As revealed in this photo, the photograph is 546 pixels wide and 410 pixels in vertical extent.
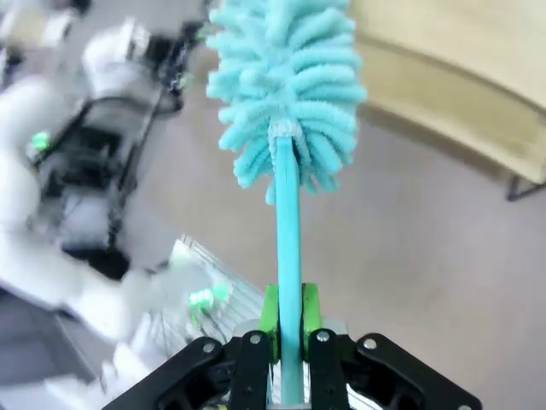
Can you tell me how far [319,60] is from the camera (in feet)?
0.389

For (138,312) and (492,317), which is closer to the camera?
(492,317)

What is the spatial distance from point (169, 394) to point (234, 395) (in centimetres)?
2.2

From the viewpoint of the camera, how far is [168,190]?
77.1 cm

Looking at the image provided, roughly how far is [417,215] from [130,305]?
0.591 metres

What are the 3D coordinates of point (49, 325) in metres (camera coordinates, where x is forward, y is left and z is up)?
(2.675, 2.530, -1.273)

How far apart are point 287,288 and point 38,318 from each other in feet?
12.775

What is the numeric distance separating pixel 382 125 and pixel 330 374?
0.530 meters

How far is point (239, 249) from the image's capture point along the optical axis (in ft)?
2.175

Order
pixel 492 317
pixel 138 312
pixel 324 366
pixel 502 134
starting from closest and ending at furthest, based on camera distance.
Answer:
pixel 324 366 → pixel 502 134 → pixel 492 317 → pixel 138 312

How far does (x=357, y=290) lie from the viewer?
1.775 ft

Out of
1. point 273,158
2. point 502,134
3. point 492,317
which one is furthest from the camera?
point 492,317

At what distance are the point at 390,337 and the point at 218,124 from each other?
592mm

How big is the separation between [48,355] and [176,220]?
2933 mm

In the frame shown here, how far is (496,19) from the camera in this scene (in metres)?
0.159

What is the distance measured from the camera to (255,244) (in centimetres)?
64.4

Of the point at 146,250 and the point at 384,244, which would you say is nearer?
the point at 384,244

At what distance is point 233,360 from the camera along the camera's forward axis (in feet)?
0.325

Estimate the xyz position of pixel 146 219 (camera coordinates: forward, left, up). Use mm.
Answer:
(2098, 908, -47)

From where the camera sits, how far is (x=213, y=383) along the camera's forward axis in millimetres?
99

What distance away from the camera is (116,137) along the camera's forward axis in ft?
6.545

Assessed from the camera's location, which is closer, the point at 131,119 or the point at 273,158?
the point at 273,158

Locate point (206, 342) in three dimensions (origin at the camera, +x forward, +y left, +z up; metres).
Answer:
(0.103, 0.024, -0.047)
